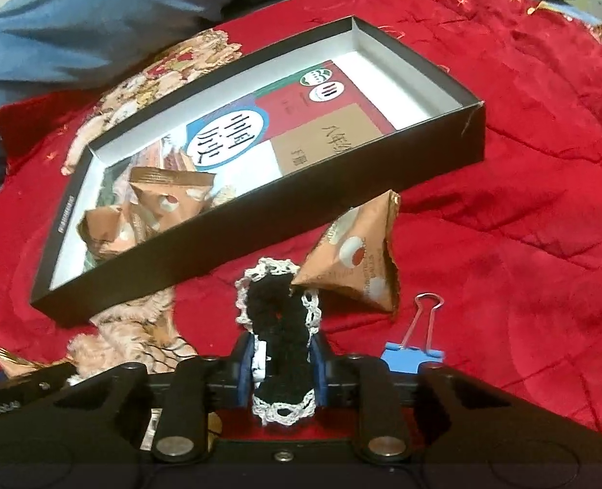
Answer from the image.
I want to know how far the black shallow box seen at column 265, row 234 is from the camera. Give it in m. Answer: Approximately 0.204 metres.
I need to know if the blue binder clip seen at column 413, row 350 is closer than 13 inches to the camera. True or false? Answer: True.
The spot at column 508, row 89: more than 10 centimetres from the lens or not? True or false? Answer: True.
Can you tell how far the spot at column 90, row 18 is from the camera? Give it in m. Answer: Approximately 0.446 metres.
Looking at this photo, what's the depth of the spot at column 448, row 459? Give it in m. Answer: Approximately 0.049 metres.
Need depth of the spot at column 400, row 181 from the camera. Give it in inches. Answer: Approximately 7.7 inches.
